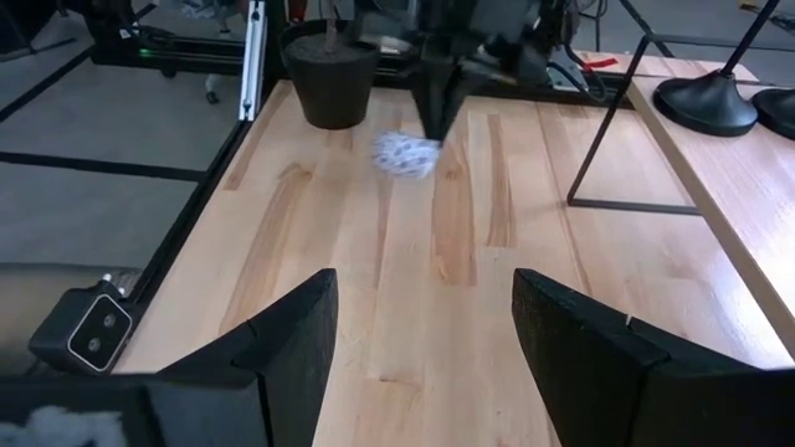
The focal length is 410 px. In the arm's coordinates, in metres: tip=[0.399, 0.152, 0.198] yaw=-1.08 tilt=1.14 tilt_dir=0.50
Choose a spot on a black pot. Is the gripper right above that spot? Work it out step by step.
Black pot: at (329, 81)
Where the gripper would land: below the image
Offset right in the image ≈ -0.086 m
Offset up in the image ≈ 0.365 m
Image right, in the arm's axes = (cos(yaw), sin(yaw)) = (cos(-1.08), sin(-1.08)) = (0.471, -0.882)
Image up, in the arm's axes = (-sin(yaw), cos(yaw)) = (0.882, 0.471)
Move = offset right × image right + offset up × image up = -0.086 × (0.471, -0.882) + 0.365 × (0.882, 0.471) = (0.281, 0.248) m
Target = tip + move = (0.399, 0.152) + (0.281, 0.248) = (0.680, 0.400) m
Distance to move = √(0.281² + 0.248²) = 0.375 m
Lined up (within 0.02 m)? 0.375 ≥ 0.02, so no
